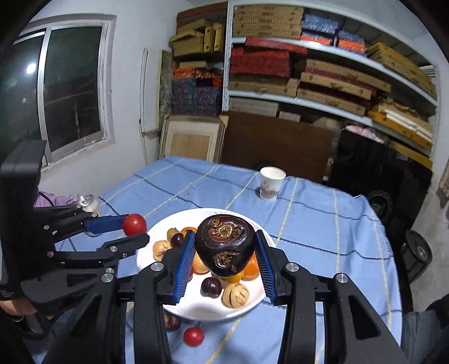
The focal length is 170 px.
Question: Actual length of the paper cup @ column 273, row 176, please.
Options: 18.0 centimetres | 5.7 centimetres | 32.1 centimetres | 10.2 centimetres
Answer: 10.2 centimetres

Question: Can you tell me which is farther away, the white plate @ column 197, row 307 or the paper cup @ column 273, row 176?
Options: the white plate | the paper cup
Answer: the paper cup

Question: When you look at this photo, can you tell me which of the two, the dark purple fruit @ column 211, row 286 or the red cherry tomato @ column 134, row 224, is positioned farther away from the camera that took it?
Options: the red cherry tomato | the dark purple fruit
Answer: the dark purple fruit

